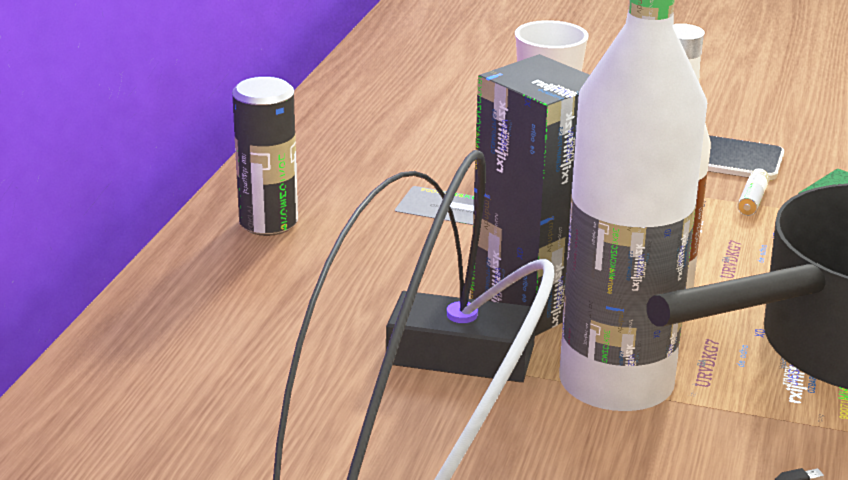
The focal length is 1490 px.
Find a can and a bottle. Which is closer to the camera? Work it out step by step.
Can: pixel (265, 155), depth: about 128.6 cm
Bottle: pixel (631, 213), depth: about 102.3 cm
Depths: 102.3 < 128.6
Closer to the camera: bottle
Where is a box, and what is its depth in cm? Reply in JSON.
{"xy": [526, 178], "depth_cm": 113.3}
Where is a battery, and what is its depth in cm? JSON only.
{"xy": [753, 192], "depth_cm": 137.6}
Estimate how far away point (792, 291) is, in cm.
108.0
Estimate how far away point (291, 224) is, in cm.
133.2
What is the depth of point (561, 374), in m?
1.131
